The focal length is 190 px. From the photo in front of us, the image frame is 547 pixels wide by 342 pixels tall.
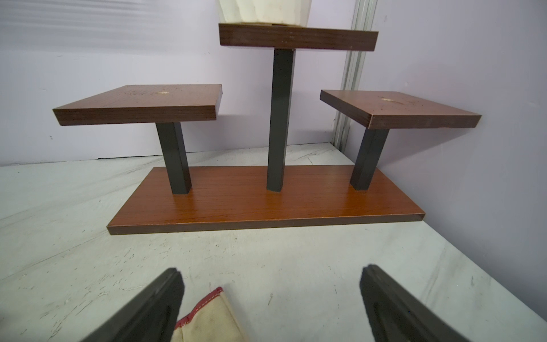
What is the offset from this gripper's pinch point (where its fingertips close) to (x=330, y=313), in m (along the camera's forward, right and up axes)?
(0.100, 0.061, -0.087)

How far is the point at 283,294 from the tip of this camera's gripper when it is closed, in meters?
0.138

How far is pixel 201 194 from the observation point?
317mm

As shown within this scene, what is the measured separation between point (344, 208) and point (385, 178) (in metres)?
0.139

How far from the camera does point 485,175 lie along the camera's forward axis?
243 millimetres

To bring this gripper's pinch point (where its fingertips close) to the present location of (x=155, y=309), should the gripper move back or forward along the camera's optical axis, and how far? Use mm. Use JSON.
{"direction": "back", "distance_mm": 19}

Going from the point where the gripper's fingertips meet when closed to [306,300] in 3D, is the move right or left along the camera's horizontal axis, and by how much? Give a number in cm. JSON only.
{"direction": "right", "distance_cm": 3.8}

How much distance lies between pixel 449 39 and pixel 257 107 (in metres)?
0.343

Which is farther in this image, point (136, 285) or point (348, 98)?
point (348, 98)

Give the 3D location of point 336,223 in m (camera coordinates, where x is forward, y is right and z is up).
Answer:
(0.293, 0.100, -0.078)

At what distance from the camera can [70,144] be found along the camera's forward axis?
407 mm

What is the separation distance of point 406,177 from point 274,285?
11.92 inches

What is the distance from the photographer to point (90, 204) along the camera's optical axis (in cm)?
31.0

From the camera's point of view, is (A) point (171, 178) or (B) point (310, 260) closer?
(B) point (310, 260)

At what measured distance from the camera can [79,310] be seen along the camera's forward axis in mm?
186

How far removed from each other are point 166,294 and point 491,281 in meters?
0.355

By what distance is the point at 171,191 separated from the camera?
1.054 ft

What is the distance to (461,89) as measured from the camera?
26.0cm

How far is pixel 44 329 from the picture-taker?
6.80 inches

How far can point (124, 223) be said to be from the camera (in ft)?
0.854

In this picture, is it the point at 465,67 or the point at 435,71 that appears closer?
the point at 465,67

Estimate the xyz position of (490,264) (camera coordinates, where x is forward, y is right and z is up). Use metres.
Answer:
(0.248, 0.285, -0.117)

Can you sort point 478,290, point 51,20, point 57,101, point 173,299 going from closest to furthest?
point 173,299 → point 478,290 → point 51,20 → point 57,101

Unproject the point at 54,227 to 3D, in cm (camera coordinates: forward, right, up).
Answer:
(26.8, -30.3, -7.8)

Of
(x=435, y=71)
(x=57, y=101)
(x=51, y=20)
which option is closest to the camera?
(x=435, y=71)

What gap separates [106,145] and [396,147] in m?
0.607

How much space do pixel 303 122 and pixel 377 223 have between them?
296 millimetres
